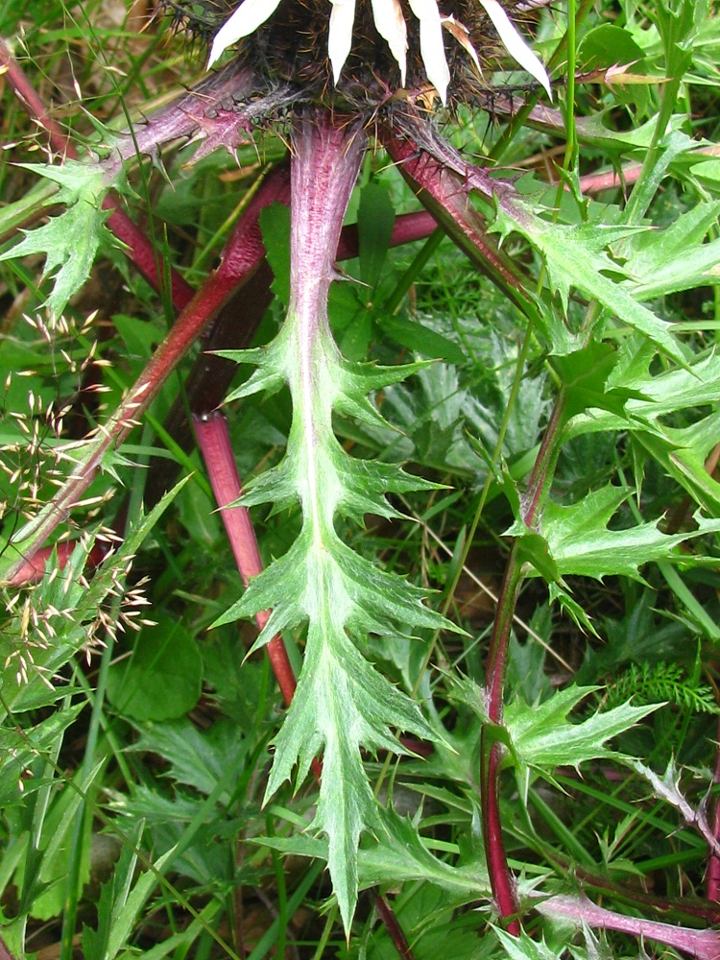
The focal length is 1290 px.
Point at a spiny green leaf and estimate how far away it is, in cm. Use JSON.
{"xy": [588, 269], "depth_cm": 20.8}
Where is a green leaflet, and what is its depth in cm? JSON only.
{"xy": [320, 553], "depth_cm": 21.0}
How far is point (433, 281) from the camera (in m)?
0.307
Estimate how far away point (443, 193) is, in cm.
22.6
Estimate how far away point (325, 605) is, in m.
0.207
